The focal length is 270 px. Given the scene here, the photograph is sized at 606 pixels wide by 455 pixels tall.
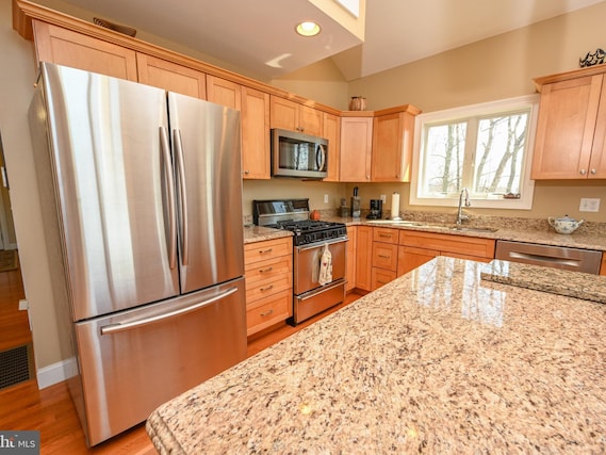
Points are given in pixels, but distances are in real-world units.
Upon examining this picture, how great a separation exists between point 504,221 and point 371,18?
2.52 metres

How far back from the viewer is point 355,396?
0.49 metres

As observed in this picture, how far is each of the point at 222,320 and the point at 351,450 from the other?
152 centimetres

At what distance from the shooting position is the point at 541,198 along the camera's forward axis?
2.50 metres

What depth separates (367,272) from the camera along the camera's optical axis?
3.15m

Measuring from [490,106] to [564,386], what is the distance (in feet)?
9.84

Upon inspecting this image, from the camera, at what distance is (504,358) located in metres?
0.59

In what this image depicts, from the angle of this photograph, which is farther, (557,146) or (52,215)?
(557,146)

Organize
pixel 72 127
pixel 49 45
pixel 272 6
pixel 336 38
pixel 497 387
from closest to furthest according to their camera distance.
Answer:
pixel 497 387 < pixel 72 127 < pixel 49 45 < pixel 272 6 < pixel 336 38

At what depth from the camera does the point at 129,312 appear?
4.47 ft

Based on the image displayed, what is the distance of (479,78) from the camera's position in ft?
9.03

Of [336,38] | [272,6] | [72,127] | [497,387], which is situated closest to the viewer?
[497,387]

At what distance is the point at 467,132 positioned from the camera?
298 centimetres

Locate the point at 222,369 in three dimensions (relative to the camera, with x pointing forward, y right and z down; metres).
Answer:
(1.80, -0.53, 0.94)

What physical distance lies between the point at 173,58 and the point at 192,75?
156 millimetres

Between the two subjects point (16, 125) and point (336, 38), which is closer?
point (16, 125)

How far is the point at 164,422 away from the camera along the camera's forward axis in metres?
0.44

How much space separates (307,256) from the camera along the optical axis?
8.26ft

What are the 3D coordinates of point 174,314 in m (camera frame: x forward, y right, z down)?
(1.48, -0.70, 0.47)

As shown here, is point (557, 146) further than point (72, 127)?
Yes

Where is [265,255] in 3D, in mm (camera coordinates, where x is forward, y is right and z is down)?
(2227, -303, 227)

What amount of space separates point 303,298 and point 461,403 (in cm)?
213

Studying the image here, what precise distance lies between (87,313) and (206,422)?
1169 millimetres
